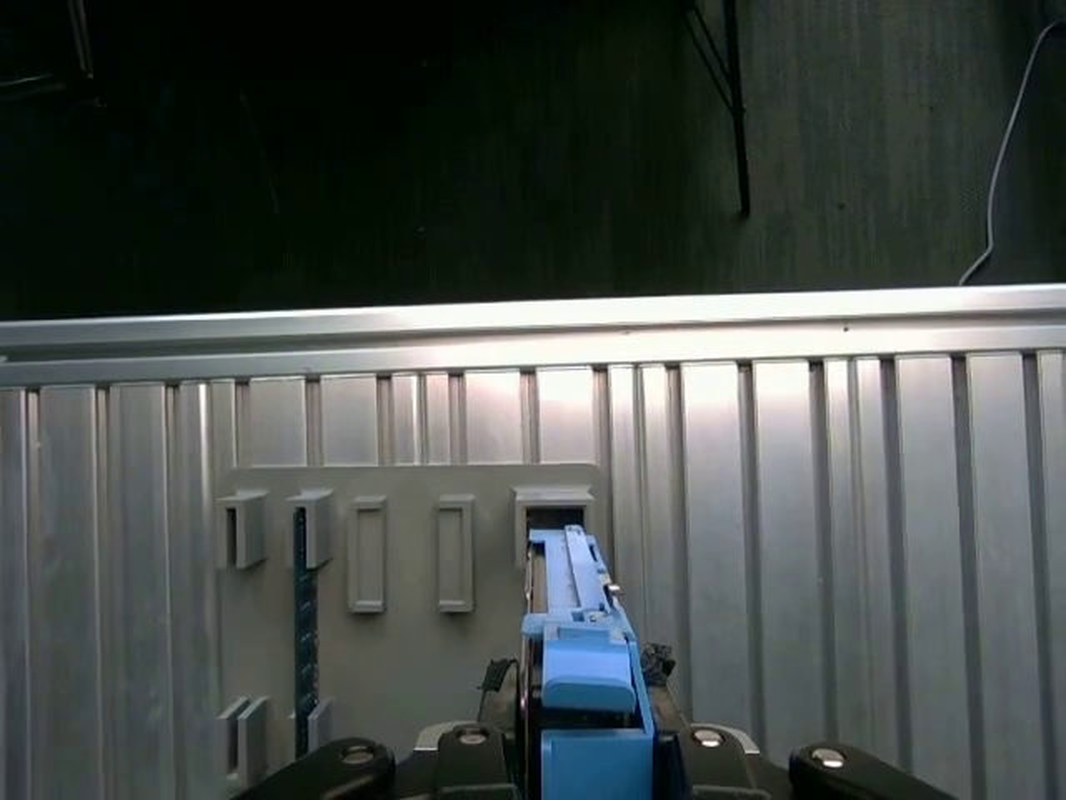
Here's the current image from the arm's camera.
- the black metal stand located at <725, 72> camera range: 114.2 centimetres
